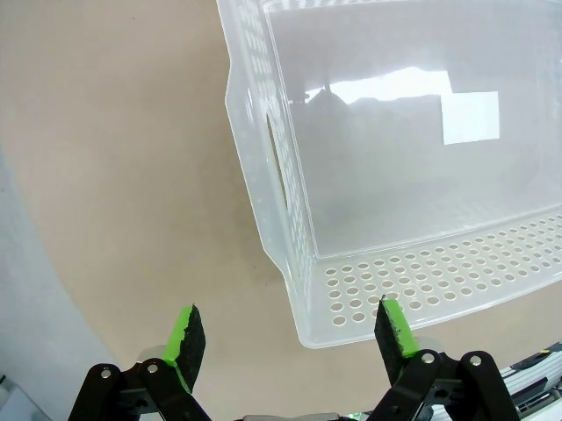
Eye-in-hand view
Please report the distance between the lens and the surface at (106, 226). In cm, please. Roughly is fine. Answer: About 23 centimetres.
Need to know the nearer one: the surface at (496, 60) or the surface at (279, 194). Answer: The surface at (279, 194).
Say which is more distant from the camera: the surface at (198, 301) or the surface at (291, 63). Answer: The surface at (198, 301).
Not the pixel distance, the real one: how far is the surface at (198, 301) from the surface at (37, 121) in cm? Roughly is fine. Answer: About 20 centimetres.
